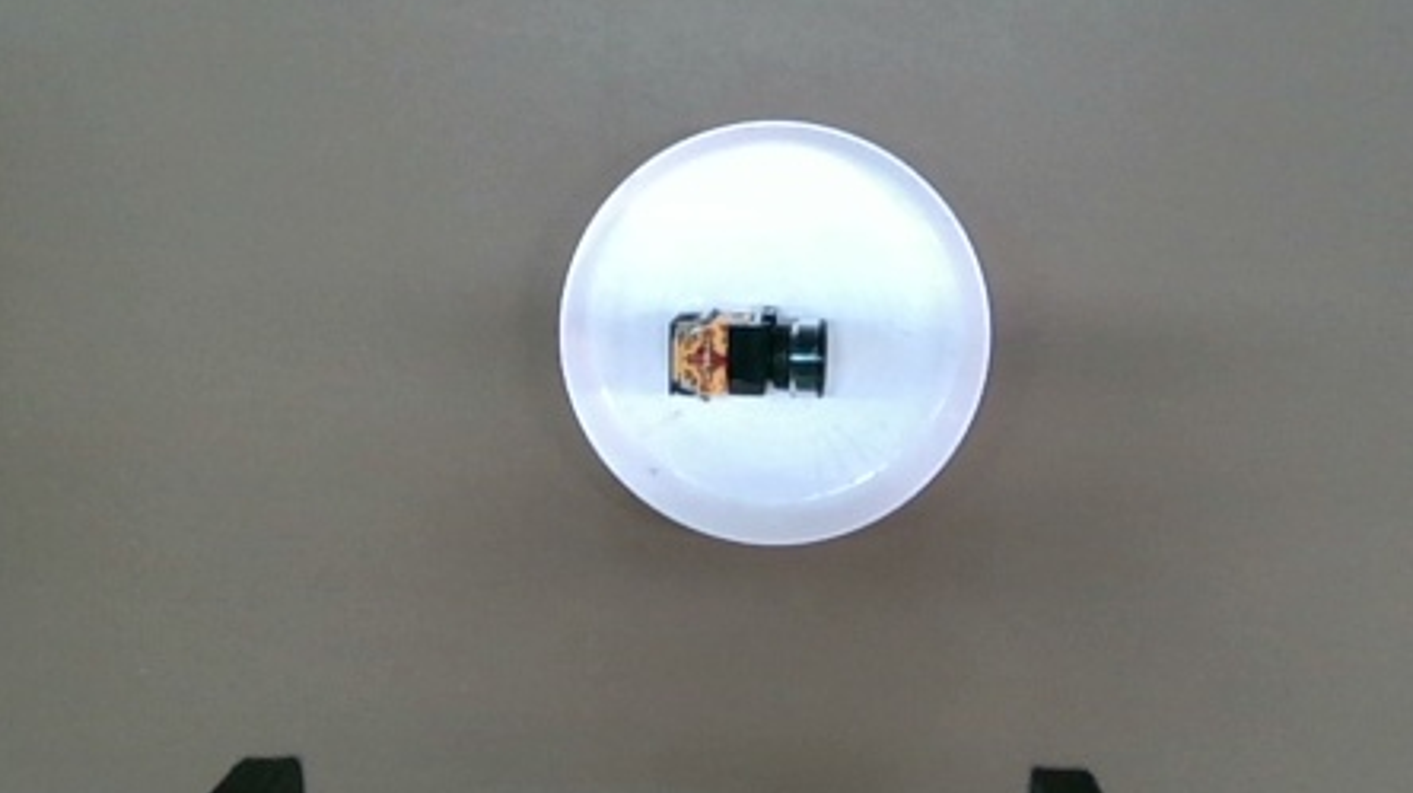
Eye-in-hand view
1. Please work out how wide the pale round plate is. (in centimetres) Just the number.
18.4
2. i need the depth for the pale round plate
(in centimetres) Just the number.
53.4
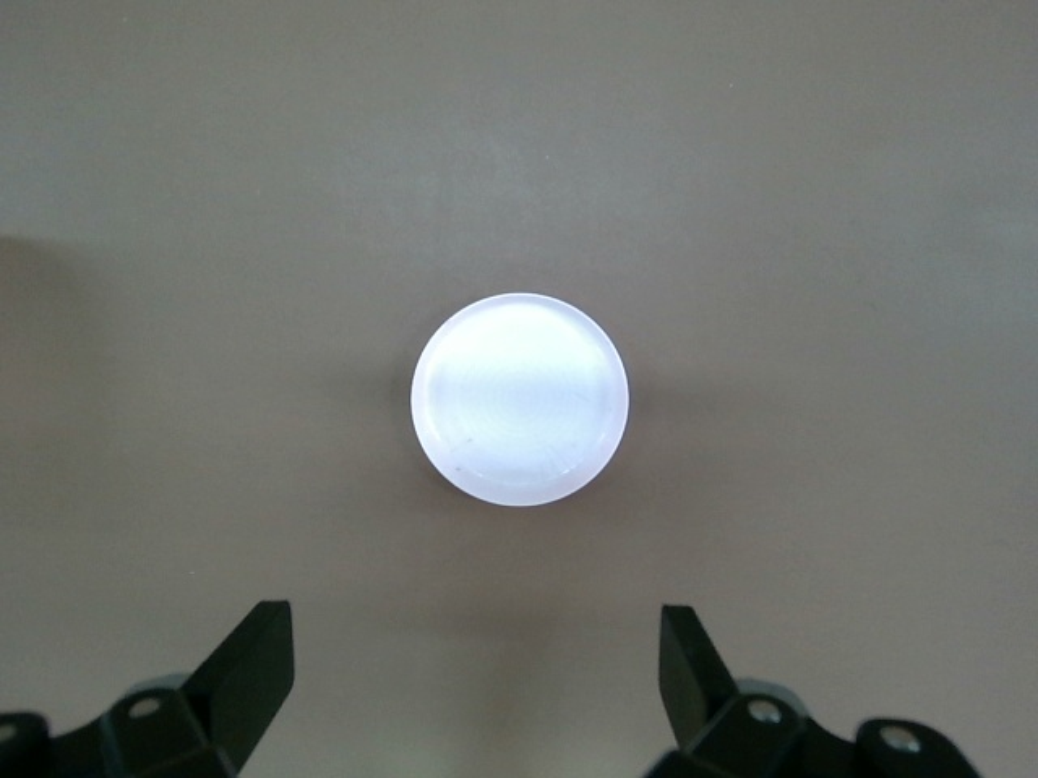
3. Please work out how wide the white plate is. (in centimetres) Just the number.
18.4
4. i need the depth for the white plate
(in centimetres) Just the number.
54.7
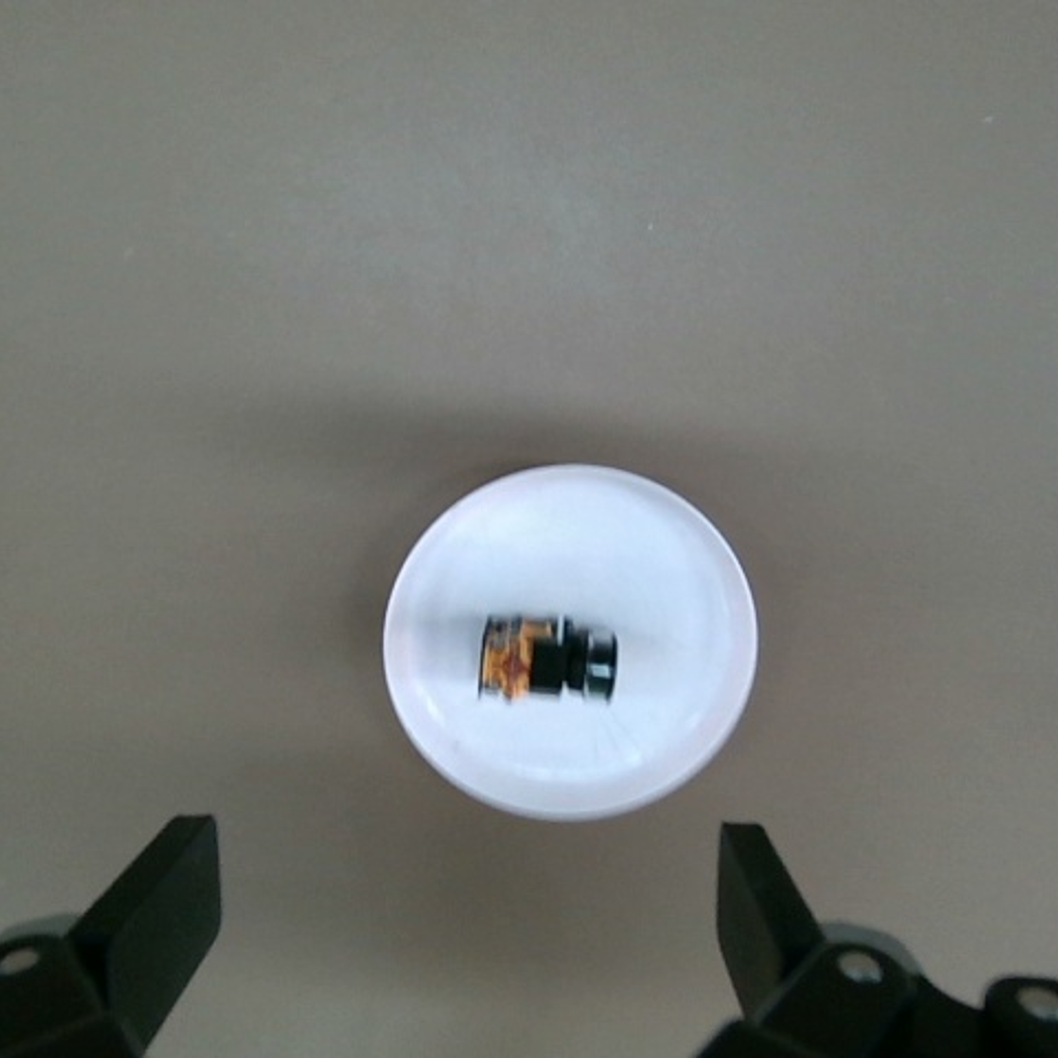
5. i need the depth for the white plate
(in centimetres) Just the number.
42.6
